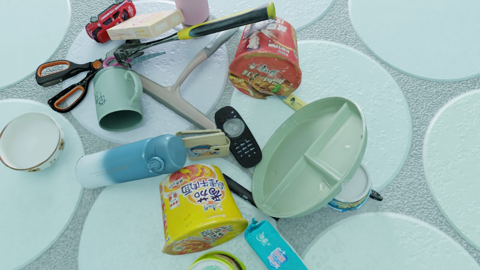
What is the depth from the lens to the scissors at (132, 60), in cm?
71.7
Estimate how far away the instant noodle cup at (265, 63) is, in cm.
66.2
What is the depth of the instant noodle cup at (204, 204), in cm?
56.7
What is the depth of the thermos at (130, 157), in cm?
57.4
